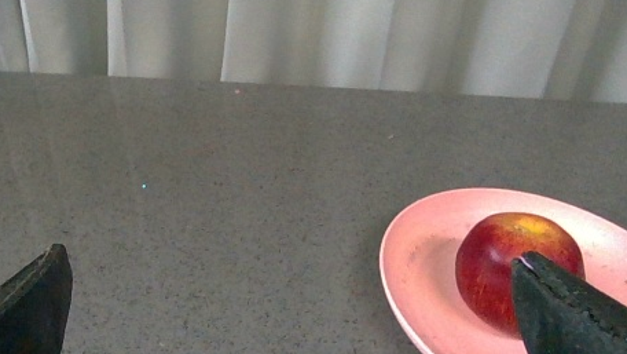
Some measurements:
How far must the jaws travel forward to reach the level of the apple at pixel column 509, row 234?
0.208 meters
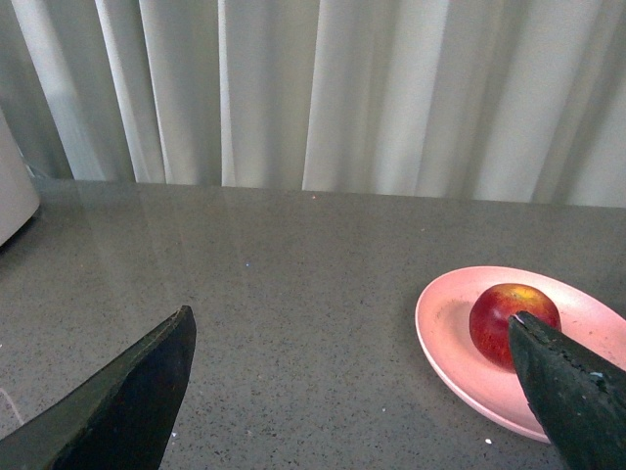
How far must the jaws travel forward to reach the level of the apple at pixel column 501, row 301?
0.209 meters
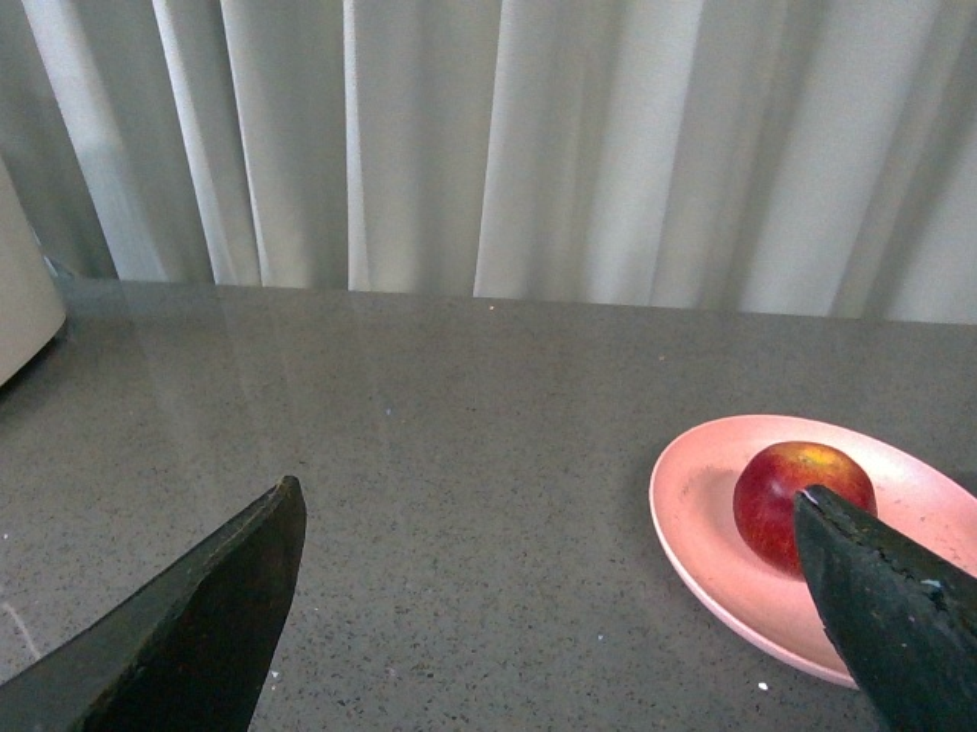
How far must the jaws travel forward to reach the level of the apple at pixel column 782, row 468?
0.210 meters
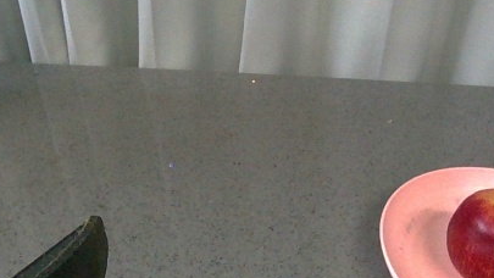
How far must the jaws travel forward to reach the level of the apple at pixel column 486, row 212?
0.208 meters
